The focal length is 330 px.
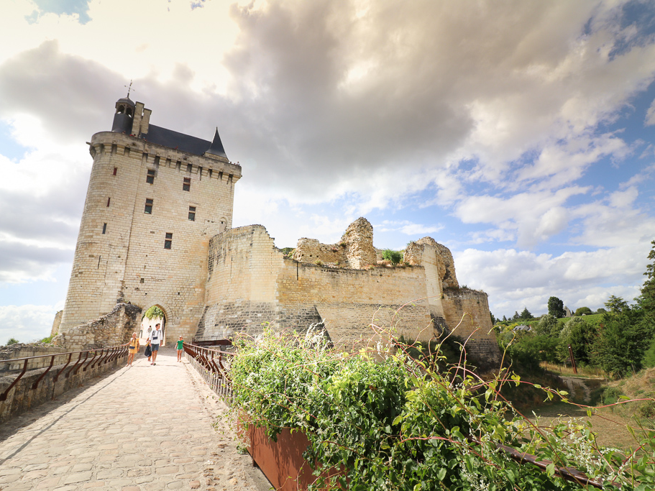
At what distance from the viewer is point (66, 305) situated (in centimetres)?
1662

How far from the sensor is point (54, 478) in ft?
9.76

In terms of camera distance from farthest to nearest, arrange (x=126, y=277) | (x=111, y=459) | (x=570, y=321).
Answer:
(x=570, y=321) → (x=126, y=277) → (x=111, y=459)

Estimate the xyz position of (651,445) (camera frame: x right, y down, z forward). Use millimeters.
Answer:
(1042, 645, 1037)

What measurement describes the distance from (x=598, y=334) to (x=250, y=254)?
2646cm

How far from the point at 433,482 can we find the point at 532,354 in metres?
23.0

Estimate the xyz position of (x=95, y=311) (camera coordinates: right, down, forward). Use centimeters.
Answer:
(-1177, 337, 1665)

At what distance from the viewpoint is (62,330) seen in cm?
1620

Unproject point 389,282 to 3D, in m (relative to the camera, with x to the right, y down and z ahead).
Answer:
(3.19, 1.95, 16.79)

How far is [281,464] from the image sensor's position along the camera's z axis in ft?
9.02

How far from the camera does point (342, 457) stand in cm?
188

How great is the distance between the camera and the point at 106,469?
10.4 ft

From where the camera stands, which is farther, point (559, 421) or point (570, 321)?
point (570, 321)

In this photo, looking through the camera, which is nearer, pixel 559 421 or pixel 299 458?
pixel 559 421

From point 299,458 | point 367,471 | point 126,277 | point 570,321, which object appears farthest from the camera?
point 570,321

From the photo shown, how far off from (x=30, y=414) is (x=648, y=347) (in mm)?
28882

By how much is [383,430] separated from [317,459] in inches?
27.9

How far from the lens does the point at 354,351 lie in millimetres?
2626

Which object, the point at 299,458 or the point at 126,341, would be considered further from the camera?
the point at 126,341

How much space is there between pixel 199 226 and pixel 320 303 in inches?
399

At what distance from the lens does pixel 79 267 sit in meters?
17.2

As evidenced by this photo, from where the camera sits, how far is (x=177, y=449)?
3.75 m

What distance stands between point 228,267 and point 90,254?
7.50 meters
